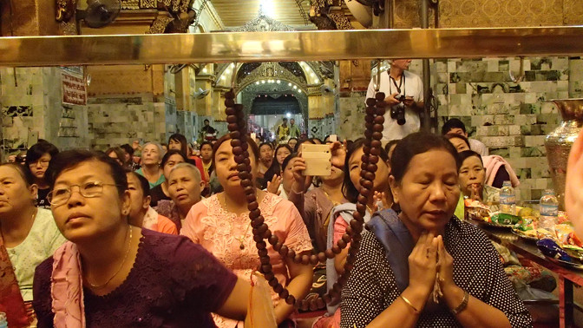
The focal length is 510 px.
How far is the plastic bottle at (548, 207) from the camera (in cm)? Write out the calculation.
Edge pixels: (549, 189), (549, 230)
Actual span ≈ 25.0 cm
Apparent span = 230 − 189 = 41 px
Depth = focal length × actual span ÷ apparent span = 510 × 25.0 ÷ 41 = 311.0 cm
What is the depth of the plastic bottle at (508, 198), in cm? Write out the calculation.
Edge pixels: (507, 181), (508, 214)
Actual span ≈ 24.0 cm
Apparent span = √((508 − 507)² + (214 − 181)²) = 33 px
Depth = focal length × actual span ÷ apparent span = 510 × 24.0 ÷ 33 = 370.9 cm
